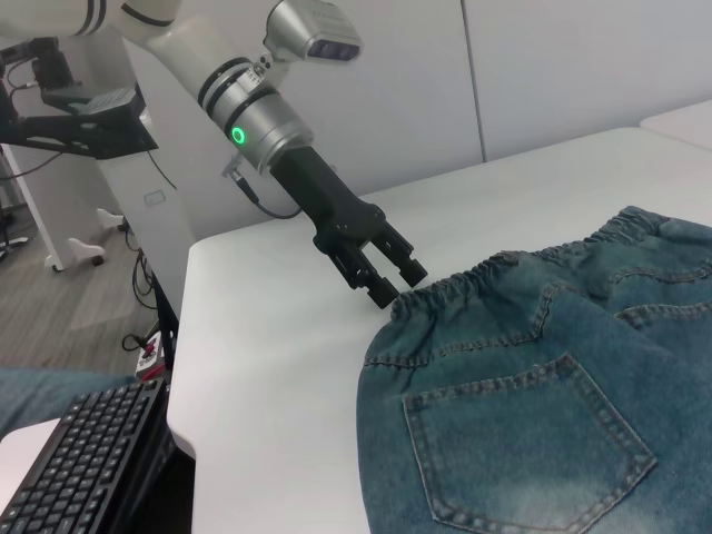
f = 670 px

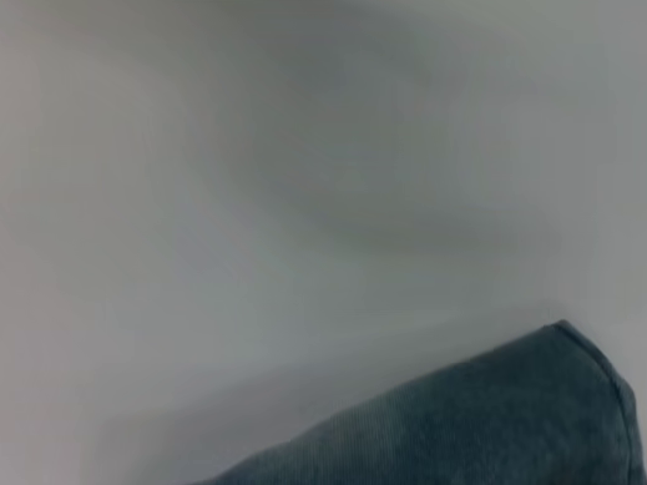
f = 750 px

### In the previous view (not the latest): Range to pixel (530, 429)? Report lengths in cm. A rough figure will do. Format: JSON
{"result_cm": 39}

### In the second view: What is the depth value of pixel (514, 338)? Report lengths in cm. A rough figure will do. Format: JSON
{"result_cm": 30}

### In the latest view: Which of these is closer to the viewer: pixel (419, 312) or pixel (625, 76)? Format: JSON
{"result": "pixel (419, 312)"}

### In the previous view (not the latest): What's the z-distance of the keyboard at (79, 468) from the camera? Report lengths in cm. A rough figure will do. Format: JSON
{"result_cm": 75}

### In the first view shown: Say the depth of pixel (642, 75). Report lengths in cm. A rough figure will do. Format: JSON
{"result_cm": 82}

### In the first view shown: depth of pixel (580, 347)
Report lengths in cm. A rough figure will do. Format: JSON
{"result_cm": 43}

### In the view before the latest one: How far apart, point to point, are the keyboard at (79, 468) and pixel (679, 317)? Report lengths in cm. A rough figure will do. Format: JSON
{"result_cm": 63}

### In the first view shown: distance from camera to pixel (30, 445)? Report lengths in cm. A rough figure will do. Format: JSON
{"result_cm": 84}

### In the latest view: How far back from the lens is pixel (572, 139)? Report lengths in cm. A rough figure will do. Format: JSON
{"result_cm": 34}

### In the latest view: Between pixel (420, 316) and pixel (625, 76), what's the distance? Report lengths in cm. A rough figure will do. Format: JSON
{"result_cm": 16}

